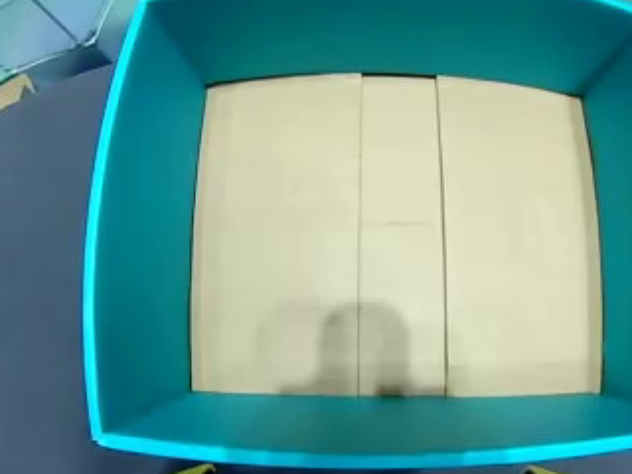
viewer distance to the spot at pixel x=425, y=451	176 millimetres
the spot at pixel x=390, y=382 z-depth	305 millimetres
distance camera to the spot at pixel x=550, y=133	326 millimetres
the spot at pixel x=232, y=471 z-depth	318 millimetres
